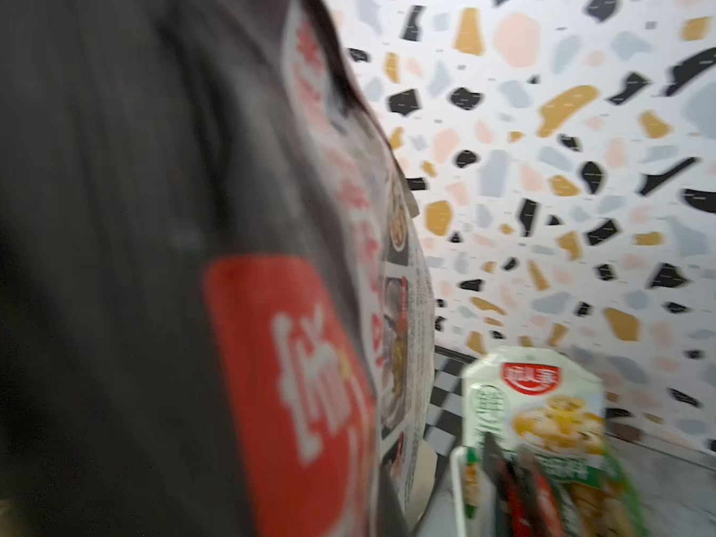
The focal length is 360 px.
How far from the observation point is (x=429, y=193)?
0.629 m

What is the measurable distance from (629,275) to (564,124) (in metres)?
0.221

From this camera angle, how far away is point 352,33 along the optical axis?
57.5 centimetres

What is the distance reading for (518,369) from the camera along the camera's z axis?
504 millimetres

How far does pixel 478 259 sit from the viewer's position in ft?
2.069

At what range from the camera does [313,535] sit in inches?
2.53

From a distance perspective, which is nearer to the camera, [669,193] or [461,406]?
[669,193]

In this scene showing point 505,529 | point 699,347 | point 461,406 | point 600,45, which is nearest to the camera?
point 505,529

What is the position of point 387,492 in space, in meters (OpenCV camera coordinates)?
(0.007, 0.048, 0.080)

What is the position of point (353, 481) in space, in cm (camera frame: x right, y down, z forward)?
(-0.1, 4.2, 7.5)

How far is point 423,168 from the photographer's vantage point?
0.614 m

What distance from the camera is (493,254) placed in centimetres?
61.0

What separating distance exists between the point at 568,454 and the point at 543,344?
19.7cm

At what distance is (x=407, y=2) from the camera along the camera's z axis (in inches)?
20.11

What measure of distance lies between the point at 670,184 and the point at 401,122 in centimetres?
37.2

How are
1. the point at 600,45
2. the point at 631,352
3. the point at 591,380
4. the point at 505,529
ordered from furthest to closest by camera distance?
the point at 631,352 > the point at 591,380 > the point at 600,45 > the point at 505,529

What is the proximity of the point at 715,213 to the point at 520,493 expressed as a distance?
1.267 ft

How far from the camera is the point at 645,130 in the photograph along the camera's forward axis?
42.6cm

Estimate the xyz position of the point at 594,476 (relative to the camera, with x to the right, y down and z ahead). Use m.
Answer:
(0.316, 0.259, 0.464)

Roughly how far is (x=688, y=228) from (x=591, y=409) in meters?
0.246

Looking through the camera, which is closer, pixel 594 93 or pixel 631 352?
pixel 594 93

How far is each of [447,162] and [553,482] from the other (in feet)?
1.518
